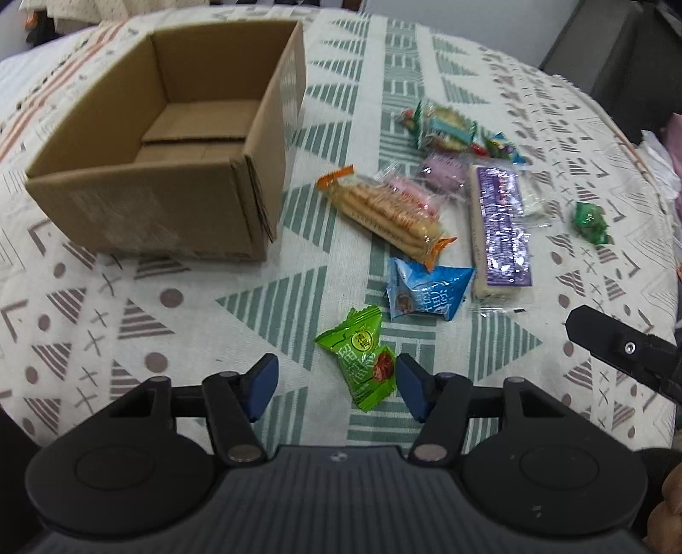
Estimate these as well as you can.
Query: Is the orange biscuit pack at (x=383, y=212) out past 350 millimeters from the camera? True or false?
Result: false
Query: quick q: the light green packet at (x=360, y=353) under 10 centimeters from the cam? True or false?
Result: false
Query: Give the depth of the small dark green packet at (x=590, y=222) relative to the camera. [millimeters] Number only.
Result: 260
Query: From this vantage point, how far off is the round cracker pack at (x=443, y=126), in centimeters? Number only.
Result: 25.2
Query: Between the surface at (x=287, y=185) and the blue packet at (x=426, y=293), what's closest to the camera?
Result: blue packet at (x=426, y=293)
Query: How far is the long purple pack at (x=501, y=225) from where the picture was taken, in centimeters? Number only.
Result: 21.9
